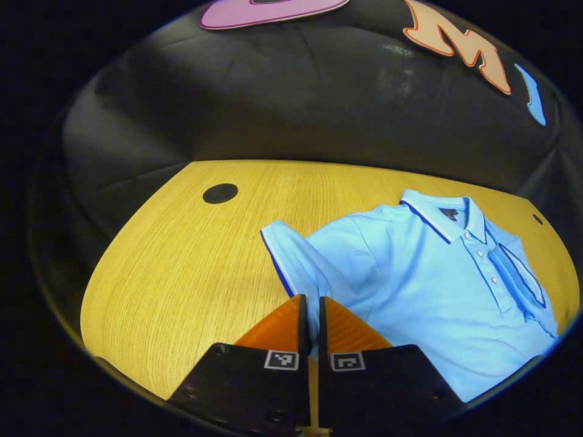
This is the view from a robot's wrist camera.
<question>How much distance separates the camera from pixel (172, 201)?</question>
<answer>Roughly 25.5 centimetres.</answer>
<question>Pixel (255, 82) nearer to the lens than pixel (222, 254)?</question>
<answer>No.</answer>
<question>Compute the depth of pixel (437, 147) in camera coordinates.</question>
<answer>Roughly 29.6 centimetres.</answer>
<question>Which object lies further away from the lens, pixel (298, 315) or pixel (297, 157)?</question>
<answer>Pixel (297, 157).</answer>
